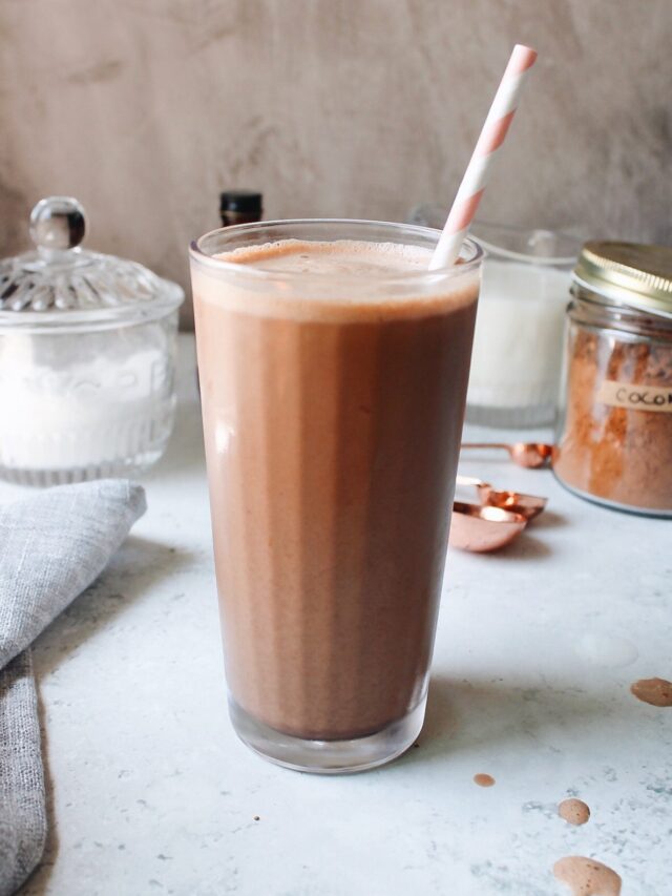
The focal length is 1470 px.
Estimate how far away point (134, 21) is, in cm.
73.6
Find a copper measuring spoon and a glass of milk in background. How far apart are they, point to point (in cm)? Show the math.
Copper measuring spoon: pixel (519, 452), depth ≈ 66.2 cm
Glass of milk in background: pixel (517, 320), depth ≈ 68.3 cm
Gap across the image ≈ 6.1 cm
Depth gap = 68.3 - 66.2 = 2.1 cm
Straight-line distance = sqrt(gap across the image^2 + depth gap^2) = sqrt(6.1^2 + 2.1^2) = 6.5 cm
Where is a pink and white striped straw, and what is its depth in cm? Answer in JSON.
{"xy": [484, 157], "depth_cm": 38.9}
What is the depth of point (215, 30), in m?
0.739
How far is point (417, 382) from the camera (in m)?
0.391
